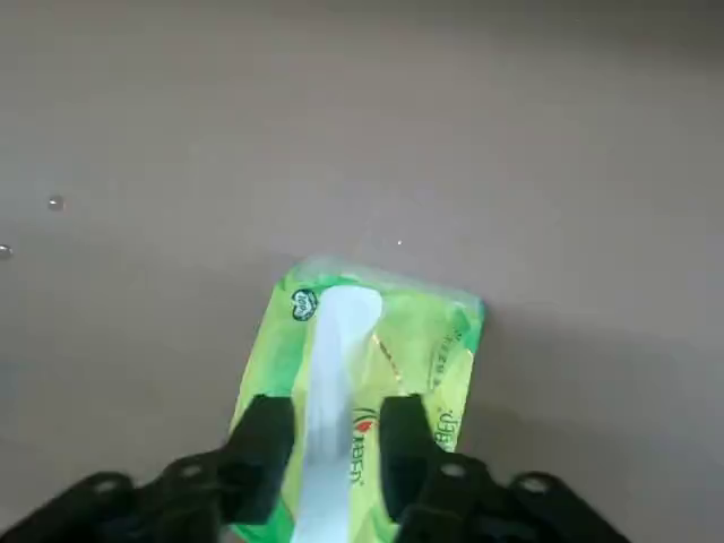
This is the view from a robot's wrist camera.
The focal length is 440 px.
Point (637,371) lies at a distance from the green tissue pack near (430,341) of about 12.6 cm.
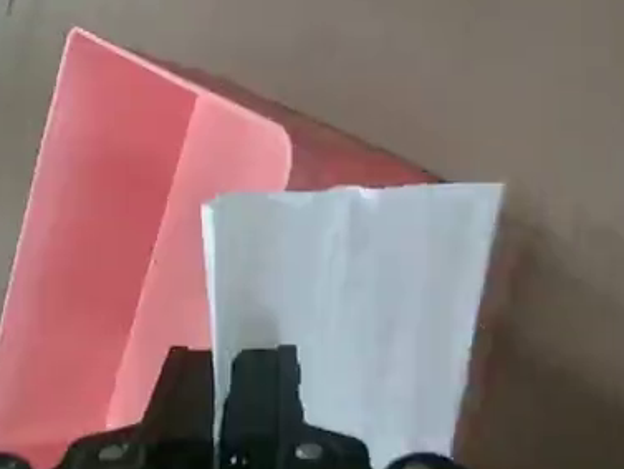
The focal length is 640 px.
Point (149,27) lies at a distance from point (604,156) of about 39.8 cm.
